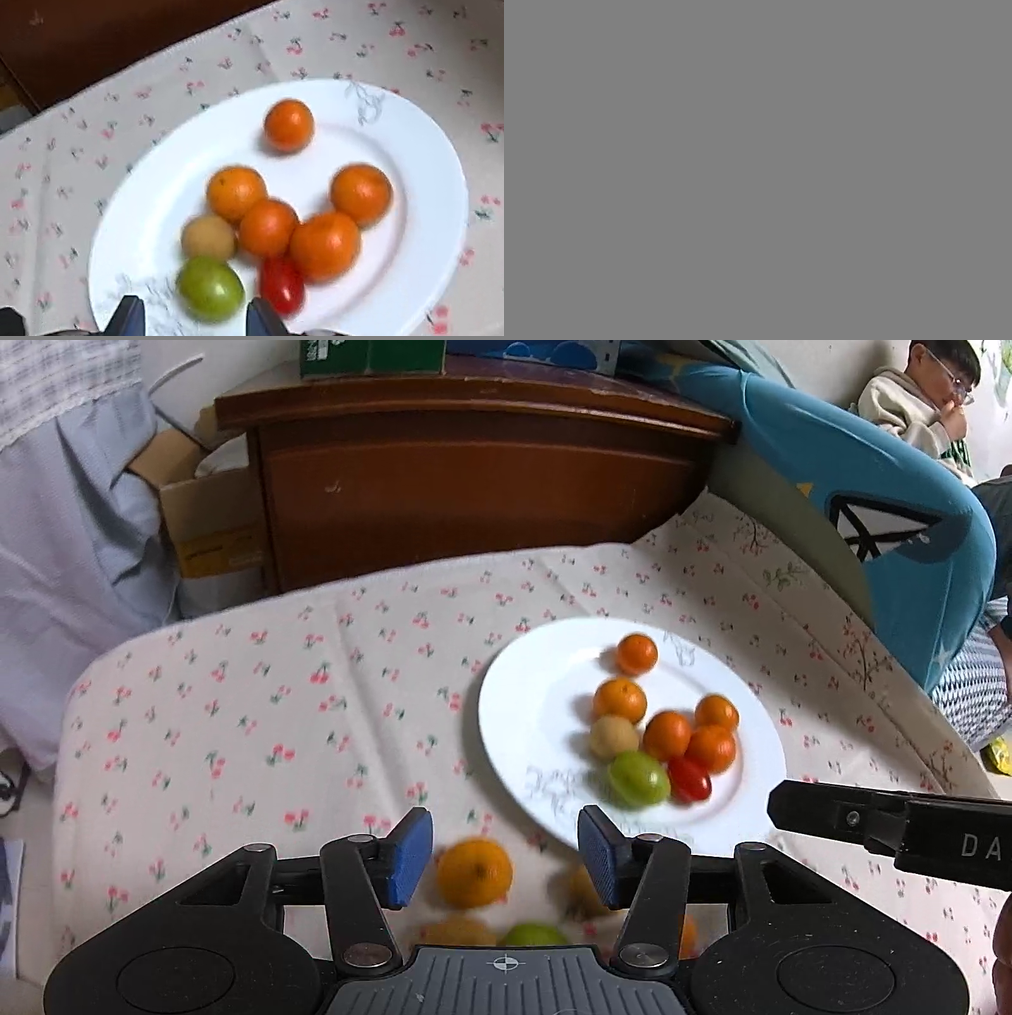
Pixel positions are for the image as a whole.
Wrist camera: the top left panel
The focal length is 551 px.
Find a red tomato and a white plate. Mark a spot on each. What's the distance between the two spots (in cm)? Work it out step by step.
Red tomato: at (281, 284), depth ≈ 23.7 cm
White plate: at (427, 157), depth ≈ 25.8 cm
Difference in the image plane ≈ 9.7 cm
Depth difference = 25.8 − 23.7 = 2.1 cm
Distance = √(difference in the image plane² + depth difference²) = √(9.7² + 2.1²) = 9.9 cm
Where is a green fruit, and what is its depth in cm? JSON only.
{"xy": [209, 289], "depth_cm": 24.8}
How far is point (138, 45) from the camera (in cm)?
49.8
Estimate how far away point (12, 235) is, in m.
0.383
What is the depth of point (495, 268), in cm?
21.4
